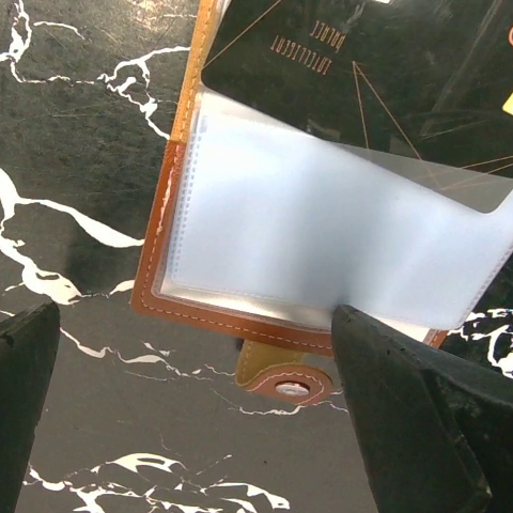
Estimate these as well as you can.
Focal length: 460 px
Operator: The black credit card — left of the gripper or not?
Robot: no
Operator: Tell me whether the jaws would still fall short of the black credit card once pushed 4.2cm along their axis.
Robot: no
